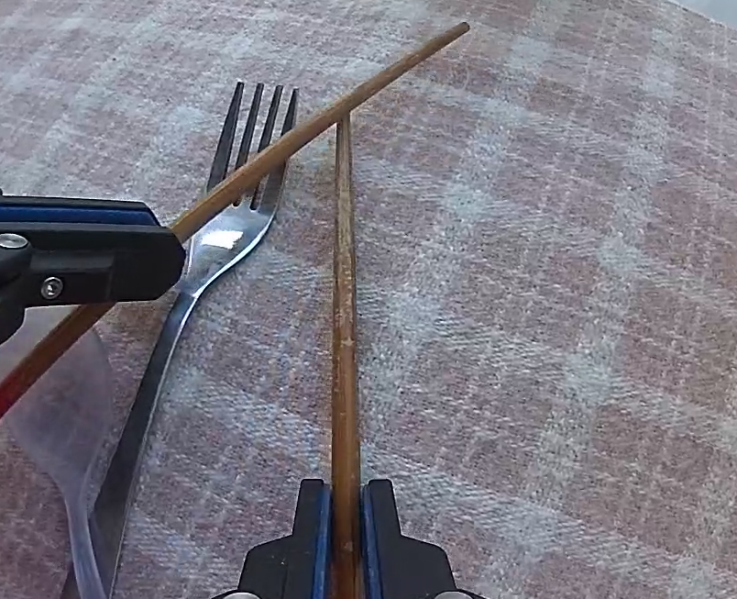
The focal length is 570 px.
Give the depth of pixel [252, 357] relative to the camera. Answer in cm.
14.2 cm
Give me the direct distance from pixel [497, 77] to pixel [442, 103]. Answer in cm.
2.3 cm
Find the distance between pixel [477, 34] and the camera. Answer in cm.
18.8 cm
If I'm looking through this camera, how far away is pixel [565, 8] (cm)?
19.5 cm
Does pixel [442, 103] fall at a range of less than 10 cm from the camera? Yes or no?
no
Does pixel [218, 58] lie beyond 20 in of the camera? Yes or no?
no
